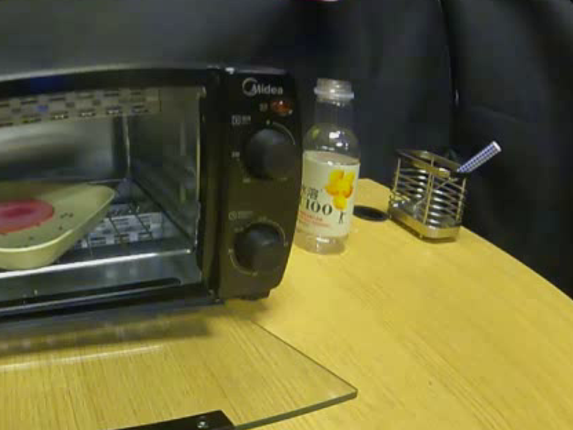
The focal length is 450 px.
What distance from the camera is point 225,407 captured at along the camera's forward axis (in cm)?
22.4

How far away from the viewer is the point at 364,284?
38.8 cm

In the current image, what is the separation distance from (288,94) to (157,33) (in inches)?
16.84

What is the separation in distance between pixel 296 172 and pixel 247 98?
0.204ft

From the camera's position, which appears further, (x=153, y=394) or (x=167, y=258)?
(x=167, y=258)

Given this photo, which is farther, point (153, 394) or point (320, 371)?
point (320, 371)

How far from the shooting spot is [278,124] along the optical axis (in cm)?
26.6

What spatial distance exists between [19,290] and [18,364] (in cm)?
5.6

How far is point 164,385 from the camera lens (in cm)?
23.2

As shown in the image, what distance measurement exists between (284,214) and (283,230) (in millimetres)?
13

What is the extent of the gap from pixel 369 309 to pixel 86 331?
22.2 centimetres

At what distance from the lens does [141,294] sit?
0.880 feet

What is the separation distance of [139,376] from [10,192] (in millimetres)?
224

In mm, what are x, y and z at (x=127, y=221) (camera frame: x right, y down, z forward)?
(-120, 5, 319)

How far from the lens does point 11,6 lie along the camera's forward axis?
1.514 ft

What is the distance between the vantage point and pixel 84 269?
257 millimetres

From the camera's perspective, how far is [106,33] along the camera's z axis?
54.8cm

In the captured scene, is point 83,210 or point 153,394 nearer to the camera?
point 153,394

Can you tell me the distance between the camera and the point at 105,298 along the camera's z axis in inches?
10.19

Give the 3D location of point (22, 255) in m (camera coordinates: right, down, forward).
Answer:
(-0.160, 0.026, 0.232)

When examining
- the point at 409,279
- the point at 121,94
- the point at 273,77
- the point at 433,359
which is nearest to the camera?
the point at 121,94

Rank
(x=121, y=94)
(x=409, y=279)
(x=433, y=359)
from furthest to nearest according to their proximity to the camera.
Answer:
(x=409, y=279), (x=433, y=359), (x=121, y=94)

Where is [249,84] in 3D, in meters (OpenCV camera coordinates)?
(-0.014, -0.085, 0.249)
